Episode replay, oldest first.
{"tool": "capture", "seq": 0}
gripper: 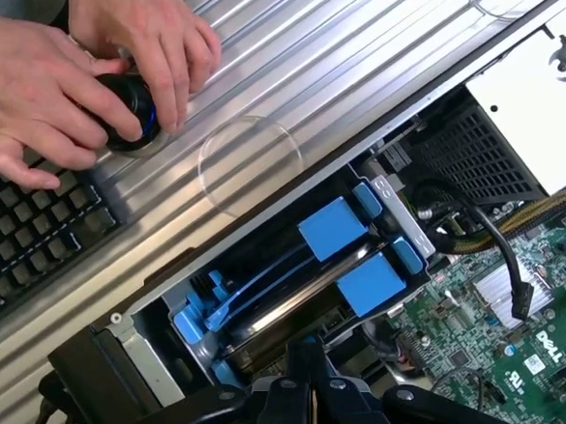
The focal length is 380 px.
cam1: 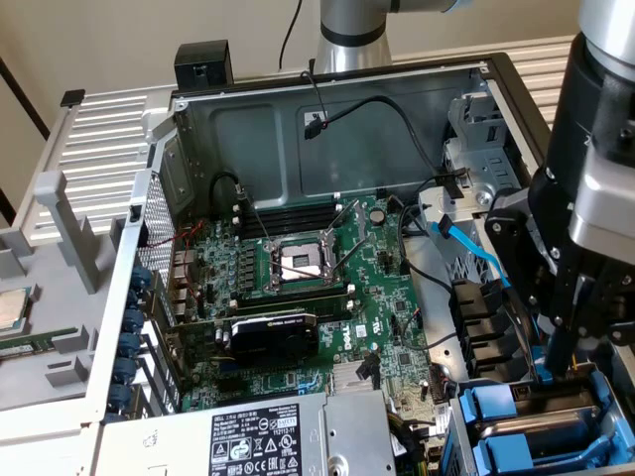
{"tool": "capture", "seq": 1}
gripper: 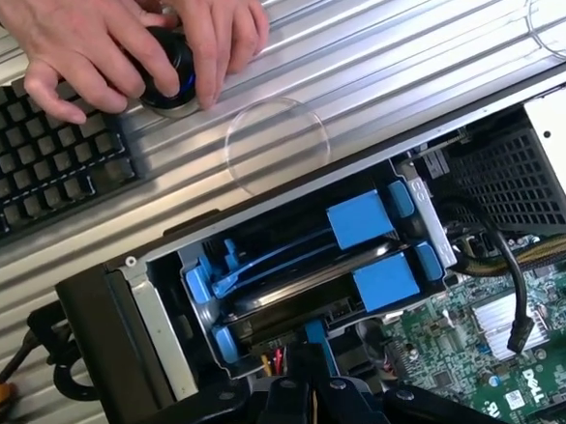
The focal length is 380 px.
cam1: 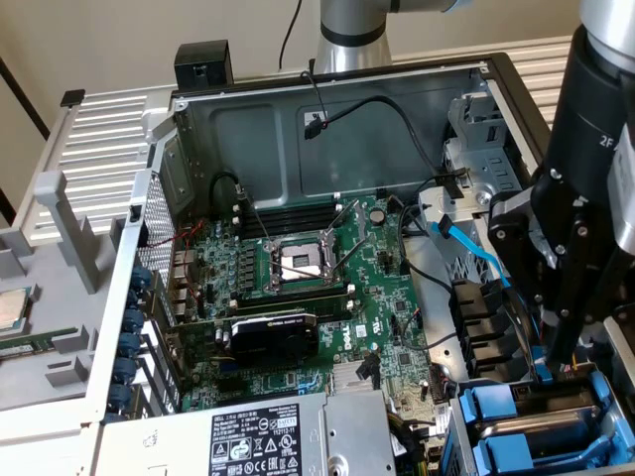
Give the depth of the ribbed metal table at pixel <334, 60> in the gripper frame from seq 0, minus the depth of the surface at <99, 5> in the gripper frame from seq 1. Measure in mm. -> 101 mm
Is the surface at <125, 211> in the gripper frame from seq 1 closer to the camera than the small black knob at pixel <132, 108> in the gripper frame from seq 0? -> No
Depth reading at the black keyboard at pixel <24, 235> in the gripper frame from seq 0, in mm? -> 314 mm
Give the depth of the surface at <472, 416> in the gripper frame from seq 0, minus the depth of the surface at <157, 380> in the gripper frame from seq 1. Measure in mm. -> -76 mm
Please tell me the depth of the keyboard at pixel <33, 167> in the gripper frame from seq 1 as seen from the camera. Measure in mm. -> 318 mm
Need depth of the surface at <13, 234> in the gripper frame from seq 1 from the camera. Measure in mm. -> 330 mm
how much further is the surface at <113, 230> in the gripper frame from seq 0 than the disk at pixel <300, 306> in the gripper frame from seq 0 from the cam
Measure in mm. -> 142 mm
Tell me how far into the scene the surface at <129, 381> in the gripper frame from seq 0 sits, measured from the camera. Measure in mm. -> 169 mm
